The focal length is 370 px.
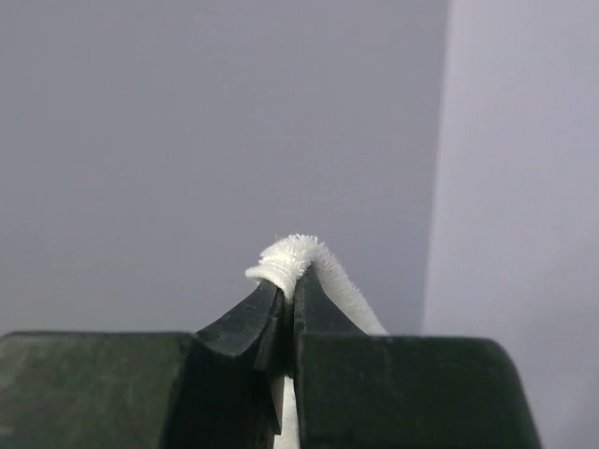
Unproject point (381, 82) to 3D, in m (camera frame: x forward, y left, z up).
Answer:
(0.448, -0.091, 0.171)

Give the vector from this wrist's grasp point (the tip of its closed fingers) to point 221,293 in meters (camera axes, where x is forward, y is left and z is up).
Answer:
(0.419, 0.126, -0.091)

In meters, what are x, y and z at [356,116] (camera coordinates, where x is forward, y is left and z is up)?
(0.461, -0.062, 0.133)

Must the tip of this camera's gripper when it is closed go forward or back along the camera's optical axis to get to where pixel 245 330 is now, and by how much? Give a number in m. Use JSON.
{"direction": "back", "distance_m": 0.071}

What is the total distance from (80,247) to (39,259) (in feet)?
0.18

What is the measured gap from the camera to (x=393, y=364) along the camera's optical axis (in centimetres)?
3.2

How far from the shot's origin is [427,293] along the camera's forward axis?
2.232 ft

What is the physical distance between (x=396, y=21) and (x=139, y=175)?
0.35m

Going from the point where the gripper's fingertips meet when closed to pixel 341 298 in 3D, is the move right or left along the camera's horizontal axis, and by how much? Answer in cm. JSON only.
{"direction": "right", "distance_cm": 1.9}

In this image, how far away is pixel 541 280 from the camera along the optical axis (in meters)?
0.40

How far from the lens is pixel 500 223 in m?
0.44

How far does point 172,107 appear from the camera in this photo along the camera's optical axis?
0.41m

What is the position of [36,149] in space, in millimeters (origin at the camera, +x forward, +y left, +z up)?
(404, 300, 82)

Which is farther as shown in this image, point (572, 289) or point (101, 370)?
point (572, 289)

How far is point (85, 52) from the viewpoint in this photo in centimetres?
37.4

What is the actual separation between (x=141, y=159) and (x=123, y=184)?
0.04 m

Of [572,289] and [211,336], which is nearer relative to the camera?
[211,336]

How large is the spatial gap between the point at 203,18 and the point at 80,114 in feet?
0.56

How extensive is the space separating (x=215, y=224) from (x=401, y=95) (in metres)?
0.29

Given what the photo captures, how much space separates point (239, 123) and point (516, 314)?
41.0 centimetres

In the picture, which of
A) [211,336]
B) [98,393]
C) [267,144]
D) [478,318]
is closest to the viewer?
[98,393]

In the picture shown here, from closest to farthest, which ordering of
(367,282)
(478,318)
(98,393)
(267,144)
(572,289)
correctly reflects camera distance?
1. (98,393)
2. (572,289)
3. (267,144)
4. (478,318)
5. (367,282)

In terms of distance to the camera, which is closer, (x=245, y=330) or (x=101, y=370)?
(x=101, y=370)

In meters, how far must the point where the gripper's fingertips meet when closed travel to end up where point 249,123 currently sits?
0.33

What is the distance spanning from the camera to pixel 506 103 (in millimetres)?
385

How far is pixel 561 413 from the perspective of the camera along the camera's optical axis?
1.352ft

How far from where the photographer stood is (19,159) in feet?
1.33
